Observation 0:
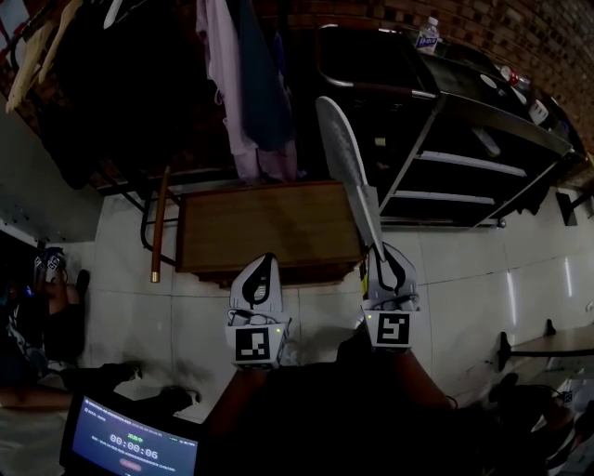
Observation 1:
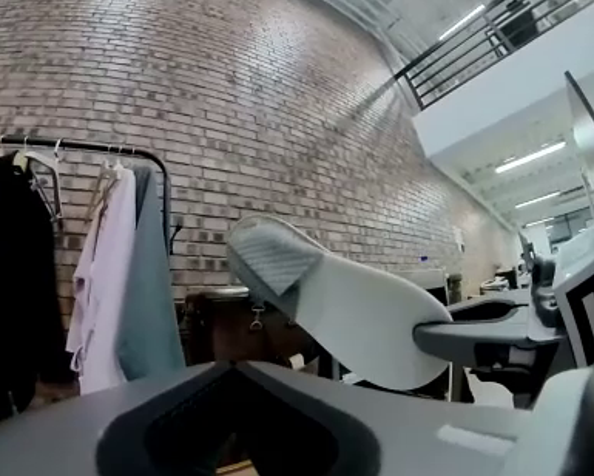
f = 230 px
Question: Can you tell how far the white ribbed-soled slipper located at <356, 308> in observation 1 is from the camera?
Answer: 9.8 in.

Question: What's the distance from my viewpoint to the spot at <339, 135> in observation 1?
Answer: 70.3 in.

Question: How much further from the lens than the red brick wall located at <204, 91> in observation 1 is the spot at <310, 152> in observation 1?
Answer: 15.1 in.

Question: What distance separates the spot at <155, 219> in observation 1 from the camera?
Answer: 16.7 in.

